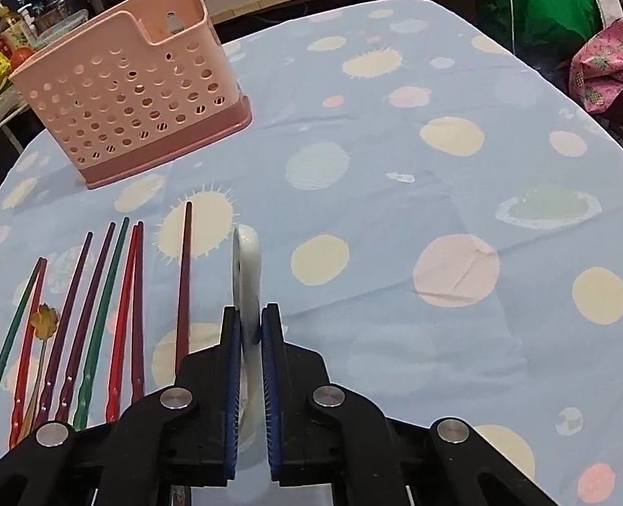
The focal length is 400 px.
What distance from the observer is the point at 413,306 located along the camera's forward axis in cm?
20.0

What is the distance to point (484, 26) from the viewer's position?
2.520 feet

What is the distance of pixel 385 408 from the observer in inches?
6.77

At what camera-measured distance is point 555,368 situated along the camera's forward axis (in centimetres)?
15.9

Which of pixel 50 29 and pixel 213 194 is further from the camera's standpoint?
pixel 50 29

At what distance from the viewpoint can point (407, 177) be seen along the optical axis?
255mm

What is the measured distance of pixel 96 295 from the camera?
261 millimetres

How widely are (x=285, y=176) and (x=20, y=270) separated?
0.864 feet

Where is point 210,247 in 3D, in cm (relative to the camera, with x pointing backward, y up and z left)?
(-26.3, 0.3, 6.7)

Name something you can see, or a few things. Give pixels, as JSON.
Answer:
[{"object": "white spoon", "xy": [246, 268]}]

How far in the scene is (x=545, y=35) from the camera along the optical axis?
2.272 ft

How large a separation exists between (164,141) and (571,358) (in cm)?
34.9

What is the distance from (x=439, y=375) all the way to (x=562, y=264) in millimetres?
93

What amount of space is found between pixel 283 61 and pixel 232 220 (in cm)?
24.3

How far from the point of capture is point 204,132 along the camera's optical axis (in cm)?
34.1

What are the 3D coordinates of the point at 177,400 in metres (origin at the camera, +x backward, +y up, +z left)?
(-0.072, -0.030, 0.025)

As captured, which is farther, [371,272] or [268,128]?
[268,128]

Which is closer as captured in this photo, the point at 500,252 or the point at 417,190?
the point at 500,252
